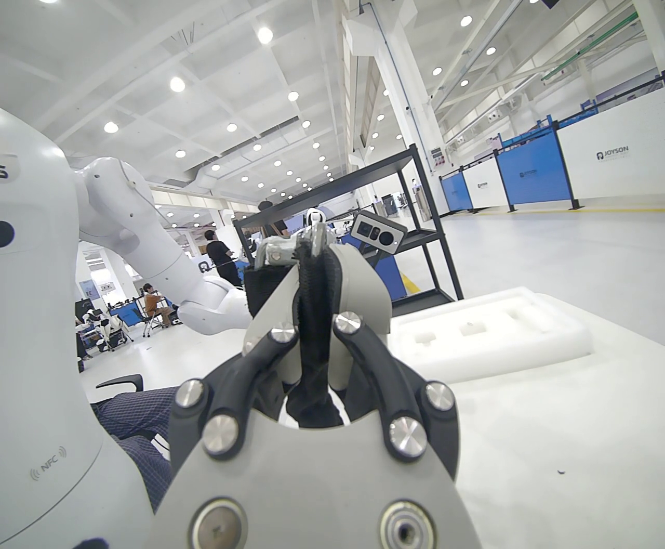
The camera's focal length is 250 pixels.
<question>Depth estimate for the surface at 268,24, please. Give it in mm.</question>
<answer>3452 millimetres</answer>
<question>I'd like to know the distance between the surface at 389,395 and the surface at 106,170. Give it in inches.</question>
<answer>19.9 inches</answer>
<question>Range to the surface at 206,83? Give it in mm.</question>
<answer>4106 millimetres</answer>
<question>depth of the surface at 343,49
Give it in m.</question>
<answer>4.252 metres</answer>
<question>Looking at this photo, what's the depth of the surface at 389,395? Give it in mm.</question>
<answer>66 millimetres</answer>
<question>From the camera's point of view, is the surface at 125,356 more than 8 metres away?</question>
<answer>No</answer>
